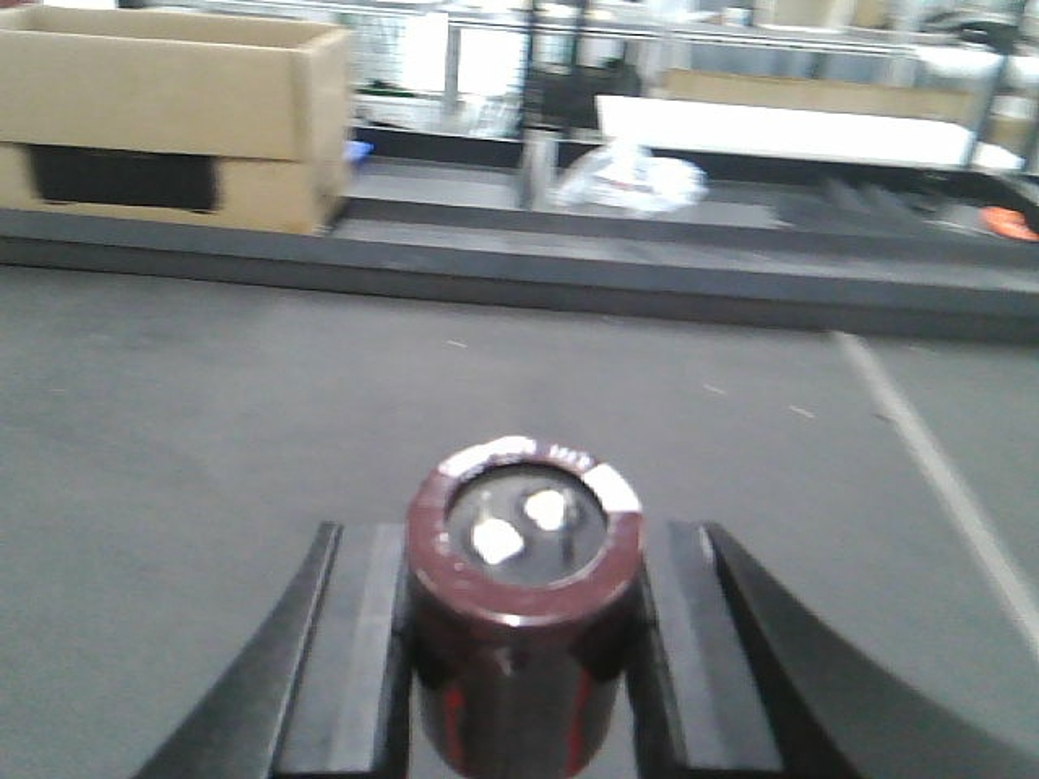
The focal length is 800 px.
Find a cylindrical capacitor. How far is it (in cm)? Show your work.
Pixel: (525, 528)
Edge pixels: (413, 607), (633, 607)
Size in the image = 633 - 413 = 220 px
Actual size ~ 2.6 cm
Distance = focal length * actual size / size in the image = 800 * 2.6 / 220 = 9.5 cm
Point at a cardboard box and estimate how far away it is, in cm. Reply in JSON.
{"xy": [197, 98], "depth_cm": 97.3}
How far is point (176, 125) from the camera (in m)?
0.990
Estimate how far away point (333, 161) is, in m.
1.143
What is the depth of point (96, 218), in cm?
102.6
